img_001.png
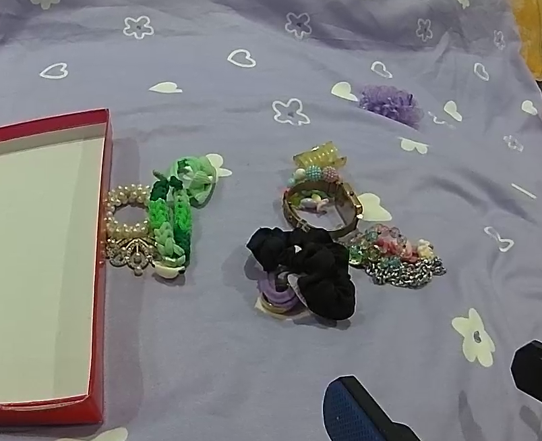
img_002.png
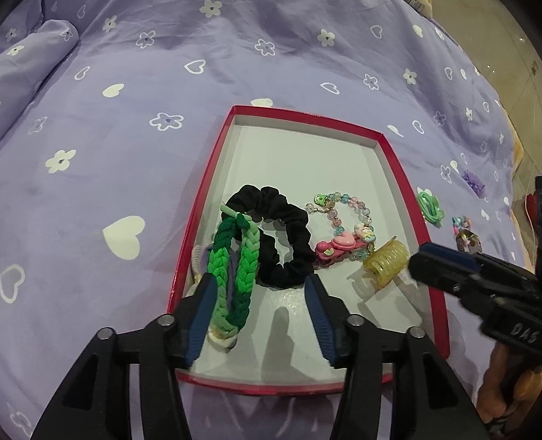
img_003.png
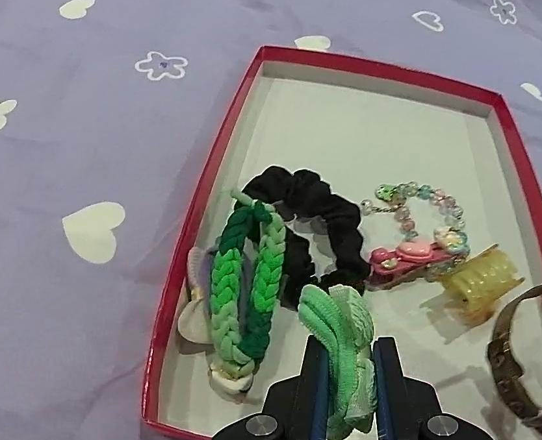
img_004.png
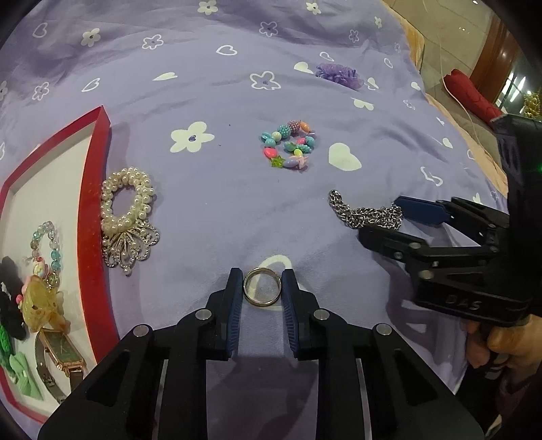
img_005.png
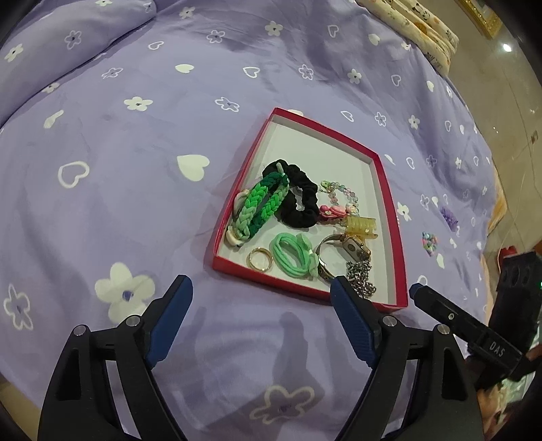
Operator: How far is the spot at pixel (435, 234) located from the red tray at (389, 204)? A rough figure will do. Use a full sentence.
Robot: The 3D distance between the spot at pixel (435, 234) and the red tray at (389, 204) comes to 23 cm.
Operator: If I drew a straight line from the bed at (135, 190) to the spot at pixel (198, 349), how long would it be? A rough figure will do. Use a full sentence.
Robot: The real-world distance between the bed at (135, 190) and the spot at pixel (198, 349) is approximately 15 cm.
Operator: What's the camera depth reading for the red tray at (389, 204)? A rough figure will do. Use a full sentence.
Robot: From the look of it, the red tray at (389, 204) is 27 cm from the camera.
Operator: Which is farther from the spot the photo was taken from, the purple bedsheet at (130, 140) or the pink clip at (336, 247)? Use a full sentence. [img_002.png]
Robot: Between the purple bedsheet at (130, 140) and the pink clip at (336, 247), the greater distance from the camera belongs to the purple bedsheet.
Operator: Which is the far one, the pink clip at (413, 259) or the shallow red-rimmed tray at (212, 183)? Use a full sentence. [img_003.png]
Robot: Out of the pink clip at (413, 259) and the shallow red-rimmed tray at (212, 183), the one further from the camera is the shallow red-rimmed tray.
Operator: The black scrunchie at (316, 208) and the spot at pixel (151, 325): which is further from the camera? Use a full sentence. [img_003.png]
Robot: In terms of distance to the camera, between the black scrunchie at (316, 208) and the spot at pixel (151, 325) the larger belongs to the black scrunchie at (316, 208).
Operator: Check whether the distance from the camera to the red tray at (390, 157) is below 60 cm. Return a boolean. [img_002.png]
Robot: true
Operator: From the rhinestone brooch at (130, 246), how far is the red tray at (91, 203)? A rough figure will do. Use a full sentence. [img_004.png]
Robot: The distance of the rhinestone brooch at (130, 246) from the red tray at (91, 203) is about 4 cm.
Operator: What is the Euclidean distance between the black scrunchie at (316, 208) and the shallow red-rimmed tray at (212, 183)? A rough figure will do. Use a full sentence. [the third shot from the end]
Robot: The 3D distance between the black scrunchie at (316, 208) and the shallow red-rimmed tray at (212, 183) comes to 6 cm.
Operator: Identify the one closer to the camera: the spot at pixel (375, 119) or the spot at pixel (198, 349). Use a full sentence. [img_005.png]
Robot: In the depth comparison of the spot at pixel (375, 119) and the spot at pixel (198, 349), the closer one is the spot at pixel (198, 349).
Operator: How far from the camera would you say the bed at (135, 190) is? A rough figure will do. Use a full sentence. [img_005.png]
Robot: Looking through the camera, the bed at (135, 190) is about 17 cm away.
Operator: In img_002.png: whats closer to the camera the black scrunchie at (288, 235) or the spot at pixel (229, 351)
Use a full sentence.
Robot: Out of the black scrunchie at (288, 235) and the spot at pixel (229, 351), closest to the camera is the spot at pixel (229, 351).
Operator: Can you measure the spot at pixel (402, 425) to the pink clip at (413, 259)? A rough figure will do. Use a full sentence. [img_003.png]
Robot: The estimated distance from the pink clip at (413, 259) to the spot at pixel (402, 425) is 14 cm.
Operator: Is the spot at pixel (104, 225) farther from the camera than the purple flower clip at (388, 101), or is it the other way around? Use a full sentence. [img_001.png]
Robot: Between the spot at pixel (104, 225) and the purple flower clip at (388, 101), the greater distance from the camera belongs to the purple flower clip at (388, 101).
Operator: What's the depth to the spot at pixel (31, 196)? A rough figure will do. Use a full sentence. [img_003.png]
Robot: The range from the camera to the spot at pixel (31, 196) is 21 cm.
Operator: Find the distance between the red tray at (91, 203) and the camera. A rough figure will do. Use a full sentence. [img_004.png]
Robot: The range from the camera to the red tray at (91, 203) is 11 cm.
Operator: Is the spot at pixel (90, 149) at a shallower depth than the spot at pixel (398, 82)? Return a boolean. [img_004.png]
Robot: true
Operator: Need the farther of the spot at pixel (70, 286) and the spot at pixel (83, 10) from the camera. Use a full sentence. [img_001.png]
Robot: Between the spot at pixel (70, 286) and the spot at pixel (83, 10), the more distant from the lens is the spot at pixel (83, 10).
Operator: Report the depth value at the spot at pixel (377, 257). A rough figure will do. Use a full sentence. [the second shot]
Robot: The spot at pixel (377, 257) lies at roughly 15 cm from the camera.
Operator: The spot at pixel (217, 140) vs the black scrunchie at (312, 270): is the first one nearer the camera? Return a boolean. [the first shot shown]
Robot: false
